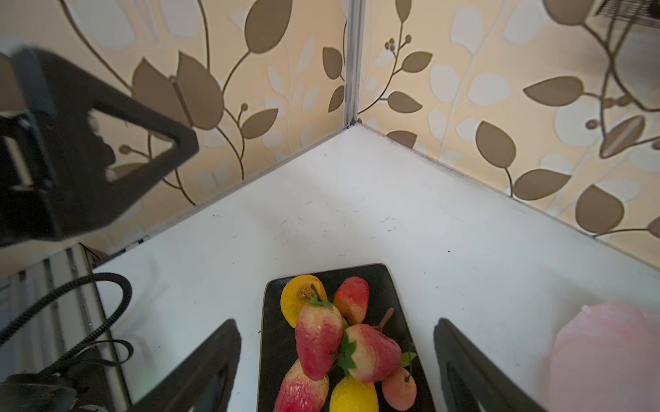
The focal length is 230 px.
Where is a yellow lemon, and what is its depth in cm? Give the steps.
Position in the image: (353, 395)
Edge pixels: (332, 393), (376, 393)
Size in the image = 376 - 332 = 44 px
True size ≈ 4.8 cm
Distance = focal length × true size / size in the image = 230 × 4.8 / 44 = 25.1 cm
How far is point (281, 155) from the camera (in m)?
0.681
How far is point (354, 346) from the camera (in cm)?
23.9
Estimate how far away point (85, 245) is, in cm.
43.2
